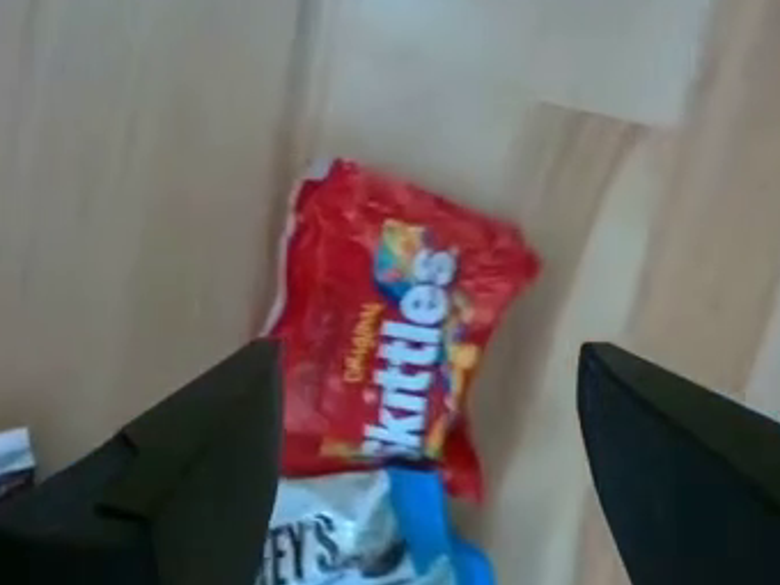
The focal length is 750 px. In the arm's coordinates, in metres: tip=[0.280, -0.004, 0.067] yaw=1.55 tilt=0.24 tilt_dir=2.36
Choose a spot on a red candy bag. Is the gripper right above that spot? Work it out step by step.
Red candy bag: at (409, 269)
Where the gripper would land: (366, 279)
Gap right in the image ≈ 0.010 m
Gap up in the image ≈ 0.002 m
Image right, in the arm's axes = (cos(yaw), sin(yaw)) = (cos(1.55), sin(1.55)) = (0.021, 1.000)
Image up, in the arm's axes = (-sin(yaw), cos(yaw)) = (-1.000, 0.021)
Move = gap right × image right + gap up × image up = 0.010 × (0.021, 1.000) + 0.002 × (-1.000, 0.021) = (-0.002, 0.010) m
Goal = tip + move = (0.280, -0.004) + (-0.002, 0.010) = (0.278, 0.006) m
Distance to move = √((-0.002)² + 0.010²) = 0.010 m
Lined up (within 0.02 m)? 0.010 < 0.02, so yes
